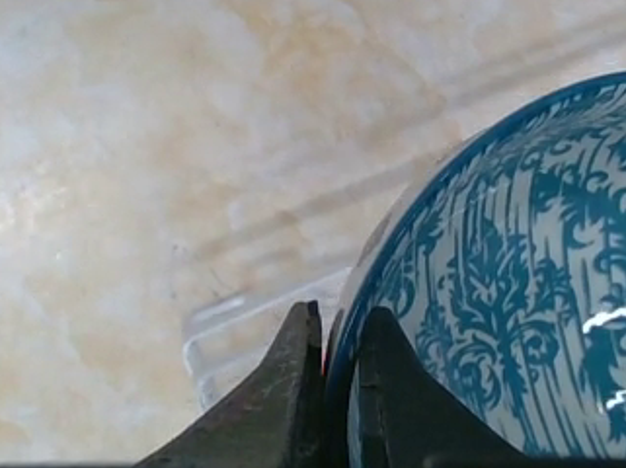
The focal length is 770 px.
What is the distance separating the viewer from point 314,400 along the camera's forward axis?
9.6 cm

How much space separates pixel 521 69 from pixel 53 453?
0.925 feet

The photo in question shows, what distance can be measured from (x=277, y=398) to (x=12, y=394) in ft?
0.893

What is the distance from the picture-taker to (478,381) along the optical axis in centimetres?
17.7

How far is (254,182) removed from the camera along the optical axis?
351 millimetres

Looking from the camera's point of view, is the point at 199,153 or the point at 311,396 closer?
the point at 311,396

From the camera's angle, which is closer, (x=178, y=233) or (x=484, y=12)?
(x=178, y=233)

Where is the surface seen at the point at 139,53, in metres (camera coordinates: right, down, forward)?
(-0.075, -0.079, 0.337)

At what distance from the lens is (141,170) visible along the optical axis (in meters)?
0.340

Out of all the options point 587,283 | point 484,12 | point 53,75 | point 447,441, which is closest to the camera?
point 447,441

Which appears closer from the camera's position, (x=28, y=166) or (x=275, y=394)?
(x=275, y=394)

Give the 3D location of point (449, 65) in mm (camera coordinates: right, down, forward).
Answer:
(67, -82, 367)

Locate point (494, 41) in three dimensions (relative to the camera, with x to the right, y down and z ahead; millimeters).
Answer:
(90, -95, 371)

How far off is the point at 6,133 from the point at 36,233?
0.043 metres

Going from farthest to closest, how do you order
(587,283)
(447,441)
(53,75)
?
1. (53,75)
2. (587,283)
3. (447,441)

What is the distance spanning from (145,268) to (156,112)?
69 millimetres

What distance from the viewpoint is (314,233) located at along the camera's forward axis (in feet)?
1.175

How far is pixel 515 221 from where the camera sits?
17.4 centimetres

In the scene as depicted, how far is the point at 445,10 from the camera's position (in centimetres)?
36.5

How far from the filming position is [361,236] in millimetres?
363

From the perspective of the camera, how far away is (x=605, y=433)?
0.594 ft

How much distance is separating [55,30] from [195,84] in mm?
62

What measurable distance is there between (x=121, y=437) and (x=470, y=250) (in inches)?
8.99
